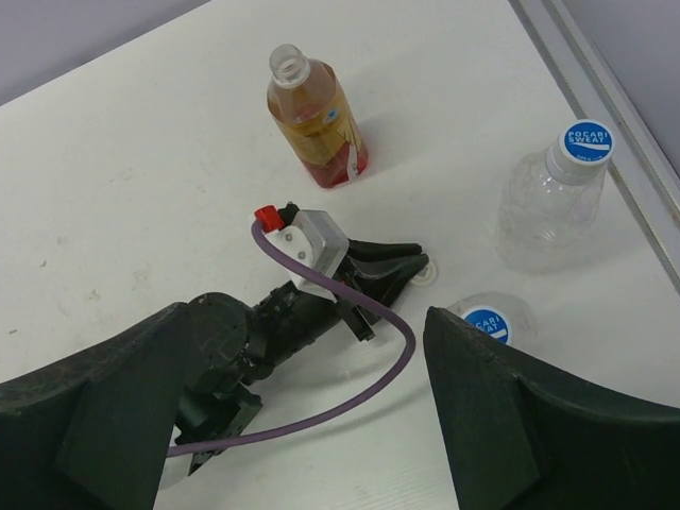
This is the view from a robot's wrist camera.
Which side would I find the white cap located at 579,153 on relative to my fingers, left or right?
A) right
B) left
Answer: A
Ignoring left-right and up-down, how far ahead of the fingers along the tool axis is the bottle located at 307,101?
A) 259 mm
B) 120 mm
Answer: A
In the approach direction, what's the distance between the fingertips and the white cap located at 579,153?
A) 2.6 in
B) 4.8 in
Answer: B
